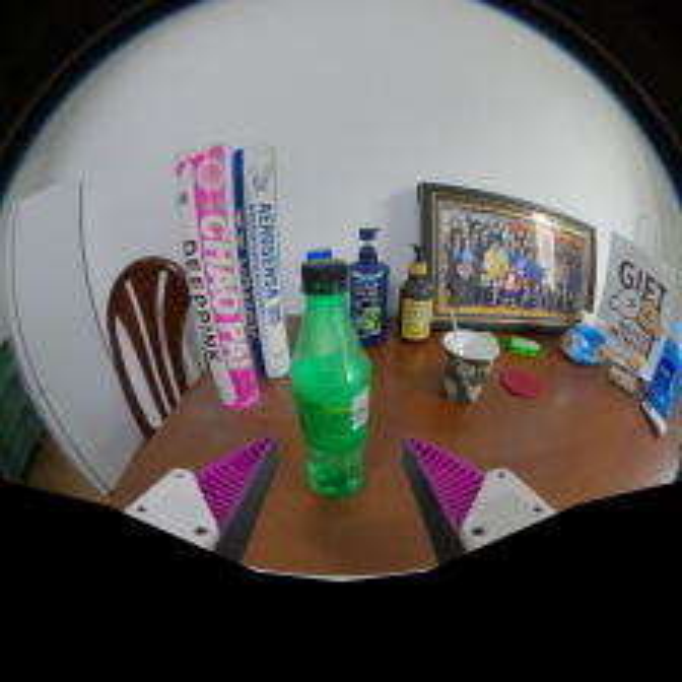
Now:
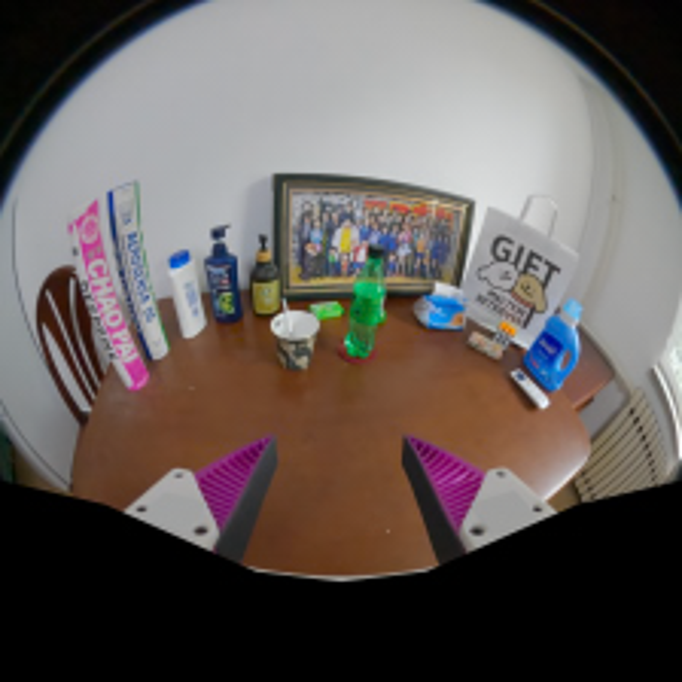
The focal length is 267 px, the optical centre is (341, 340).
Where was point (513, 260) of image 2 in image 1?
[635, 286]
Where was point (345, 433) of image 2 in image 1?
[530, 477]
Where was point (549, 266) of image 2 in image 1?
[660, 289]
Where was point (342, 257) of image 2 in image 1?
[492, 283]
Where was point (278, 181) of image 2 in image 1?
[426, 190]
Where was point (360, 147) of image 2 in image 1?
[496, 167]
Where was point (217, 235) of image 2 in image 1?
[366, 237]
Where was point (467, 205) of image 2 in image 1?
[590, 233]
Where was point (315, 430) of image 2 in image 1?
hidden
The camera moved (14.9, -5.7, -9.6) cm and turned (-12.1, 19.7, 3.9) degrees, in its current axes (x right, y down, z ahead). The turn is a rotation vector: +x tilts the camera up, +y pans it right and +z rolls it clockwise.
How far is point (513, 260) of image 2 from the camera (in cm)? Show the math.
In image 1: (635, 286)
Lens distortion: too large to triangulate
Estimated depth ≈ 61.2 cm
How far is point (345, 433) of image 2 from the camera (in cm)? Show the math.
In image 1: (530, 477)
Lens distortion: too large to triangulate
Estimated depth ≈ 44.0 cm
